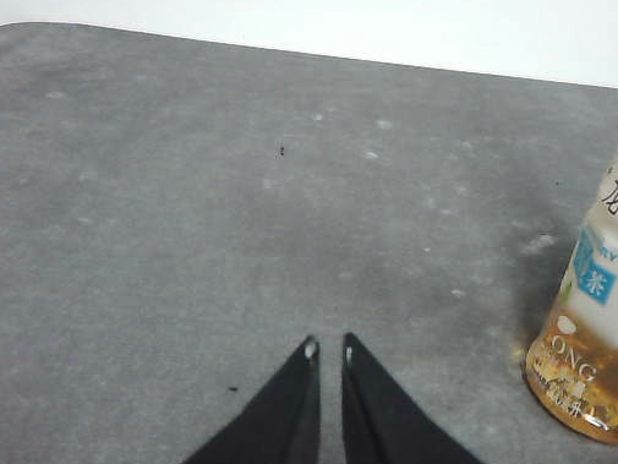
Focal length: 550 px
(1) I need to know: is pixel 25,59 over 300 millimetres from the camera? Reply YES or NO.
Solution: YES.
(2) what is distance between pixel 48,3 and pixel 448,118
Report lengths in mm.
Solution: The straight-line distance between pixel 48,3 and pixel 448,118 is 486 millimetres.
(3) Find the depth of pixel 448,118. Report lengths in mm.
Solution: Measured from the camera, pixel 448,118 is 557 millimetres away.
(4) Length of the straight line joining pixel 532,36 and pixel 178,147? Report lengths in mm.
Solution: As the crow flies, pixel 532,36 to pixel 178,147 is 466 millimetres.
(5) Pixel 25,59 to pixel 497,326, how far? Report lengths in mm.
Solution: The distance from pixel 25,59 to pixel 497,326 is 522 millimetres.
